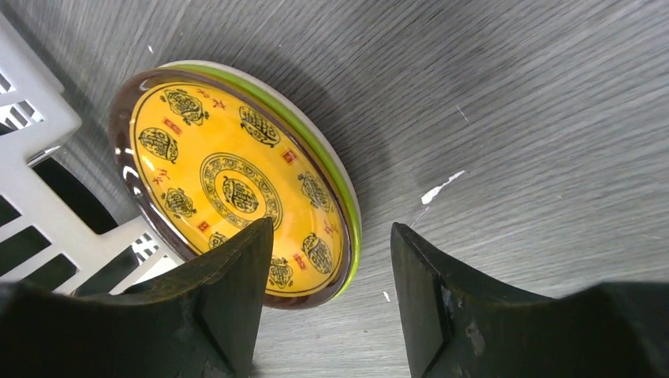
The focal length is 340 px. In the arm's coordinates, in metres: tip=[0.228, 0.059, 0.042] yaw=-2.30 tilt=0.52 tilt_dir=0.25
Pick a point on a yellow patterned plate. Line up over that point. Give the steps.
Yellow patterned plate: at (219, 171)
Going straight down, the gripper lands at: (338, 217)
Gap right in the image ≈ -0.076 m
Gap up in the image ≈ 0.001 m
Image right, in the arm's axes = (cos(yaw), sin(yaw)) = (cos(-2.30), sin(-2.30)) = (-0.666, -0.746)
Image up, in the arm's axes = (-sin(yaw), cos(yaw)) = (0.746, -0.666)
Move = gap right * image right + gap up * image up = -0.076 * (-0.666, -0.746) + 0.001 * (0.746, -0.666) = (0.051, 0.056) m
New position = tip + move = (0.228, 0.059) + (0.051, 0.056) = (0.279, 0.115) m
Length of the move = sqrt(0.051^2 + 0.056^2) = 0.076 m
Already lined up (within 0.02 m)? 0.076 >= 0.02, so no
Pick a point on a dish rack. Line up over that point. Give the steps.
Dish rack: at (35, 112)
Going straight down, the gripper lands at: (338, 217)
Gap right in the image ≈ -0.188 m
Gap up in the image ≈ 0.024 m
Image right, in the arm's axes = (cos(yaw), sin(yaw)) = (cos(-2.30), sin(-2.30)) = (-0.666, -0.746)
Image up, in the arm's axes = (-sin(yaw), cos(yaw)) = (0.746, -0.666)
Move = gap right * image right + gap up * image up = -0.188 * (-0.666, -0.746) + 0.024 * (0.746, -0.666) = (0.143, 0.124) m
New position = tip + move = (0.228, 0.059) + (0.143, 0.124) = (0.371, 0.183) m
Length of the move = sqrt(0.143^2 + 0.124^2) = 0.189 m
Already lined up (within 0.02 m)? 0.189 >= 0.02, so no
